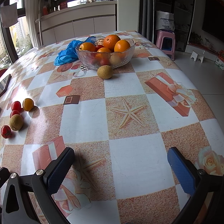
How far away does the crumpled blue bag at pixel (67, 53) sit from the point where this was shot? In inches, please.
Depth: 9.6 in.

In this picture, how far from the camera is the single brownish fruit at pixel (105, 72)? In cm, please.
Close to 17.9 cm.

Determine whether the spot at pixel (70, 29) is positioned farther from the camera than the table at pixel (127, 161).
Yes

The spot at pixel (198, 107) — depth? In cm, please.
That's 13.4 cm.

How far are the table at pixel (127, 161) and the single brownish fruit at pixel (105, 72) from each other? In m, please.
0.143 m or so.

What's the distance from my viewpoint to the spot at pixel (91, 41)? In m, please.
Around 0.235 m.

